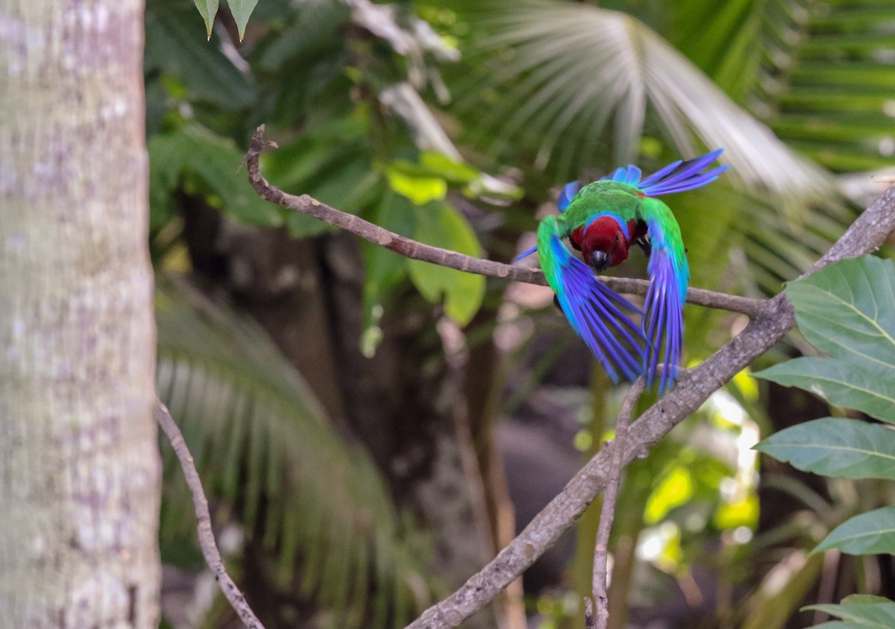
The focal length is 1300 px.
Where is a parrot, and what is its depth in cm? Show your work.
Pixel: (610, 245)
Edge pixels: (616, 383), (625, 166)
Apparent span = √((625 − 616)² + (383 − 166)²) = 217 px
Real span ≈ 22.5 cm
Distance = focal length × real span ÷ apparent span = 1300 × 22.5 ÷ 217 = 134.8 cm
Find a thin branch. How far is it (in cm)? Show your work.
Pixel: (446, 254)
Edge pixels: (249, 182), (757, 315)
Apparent span = √((757 − 249)² + (315 − 182)²) = 525 px
Real span ≈ 49.2 cm
Distance = focal length × real span ÷ apparent span = 1300 × 49.2 ÷ 525 = 121.8 cm
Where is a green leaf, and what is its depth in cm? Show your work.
Pixel: (384, 264)
Edge pixels: (366, 356), (398, 195)
Apparent span = √((398 − 366)² + (356 − 195)²) = 164 px
Real span ≈ 22.2 cm
Distance = focal length × real span ÷ apparent span = 1300 × 22.2 ÷ 164 = 176.0 cm
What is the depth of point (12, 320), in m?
1.023
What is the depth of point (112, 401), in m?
1.035
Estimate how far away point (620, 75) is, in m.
1.966
